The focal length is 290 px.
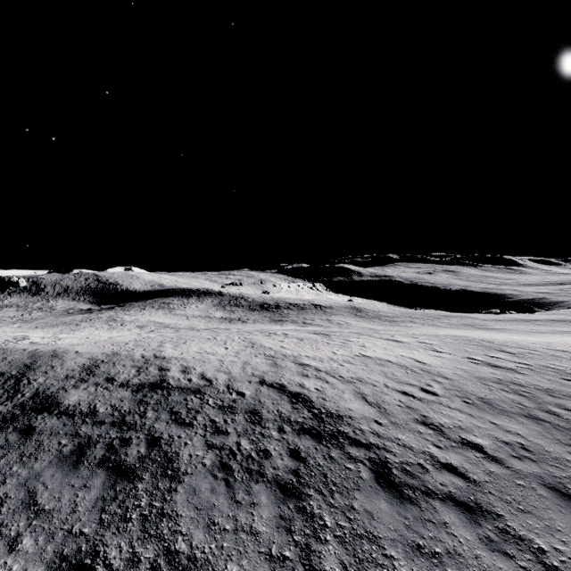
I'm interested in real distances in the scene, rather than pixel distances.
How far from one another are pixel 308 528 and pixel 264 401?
197 inches

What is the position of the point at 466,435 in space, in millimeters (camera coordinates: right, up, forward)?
(5601, -4661, 8852)

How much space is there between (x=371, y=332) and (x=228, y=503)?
2315cm

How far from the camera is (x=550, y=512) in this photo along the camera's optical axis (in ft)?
20.5

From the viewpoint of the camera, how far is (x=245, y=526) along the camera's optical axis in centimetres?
590

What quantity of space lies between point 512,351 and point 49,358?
27.1 meters

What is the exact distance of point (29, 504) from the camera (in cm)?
640

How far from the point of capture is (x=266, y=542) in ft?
18.4

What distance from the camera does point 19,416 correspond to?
9.54 meters

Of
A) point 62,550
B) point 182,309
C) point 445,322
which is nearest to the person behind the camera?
point 62,550

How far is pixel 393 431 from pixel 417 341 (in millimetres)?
13717

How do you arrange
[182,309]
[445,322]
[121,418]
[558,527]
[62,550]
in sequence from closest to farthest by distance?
[62,550], [558,527], [121,418], [445,322], [182,309]

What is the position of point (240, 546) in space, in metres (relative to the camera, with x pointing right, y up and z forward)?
(-0.87, -5.04, 5.52)

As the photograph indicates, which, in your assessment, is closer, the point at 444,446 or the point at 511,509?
the point at 511,509

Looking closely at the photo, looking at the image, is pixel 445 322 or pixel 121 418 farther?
pixel 445 322

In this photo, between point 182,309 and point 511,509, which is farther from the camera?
point 182,309

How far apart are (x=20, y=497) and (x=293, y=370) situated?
31.4 ft

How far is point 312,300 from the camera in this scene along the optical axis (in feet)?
261

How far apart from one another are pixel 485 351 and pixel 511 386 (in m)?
6.30

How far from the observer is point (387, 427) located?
30.1 feet

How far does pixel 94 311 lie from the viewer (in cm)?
6494

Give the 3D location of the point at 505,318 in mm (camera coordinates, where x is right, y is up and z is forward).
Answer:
(42704, -6323, 55438)

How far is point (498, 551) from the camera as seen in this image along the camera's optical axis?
543 centimetres
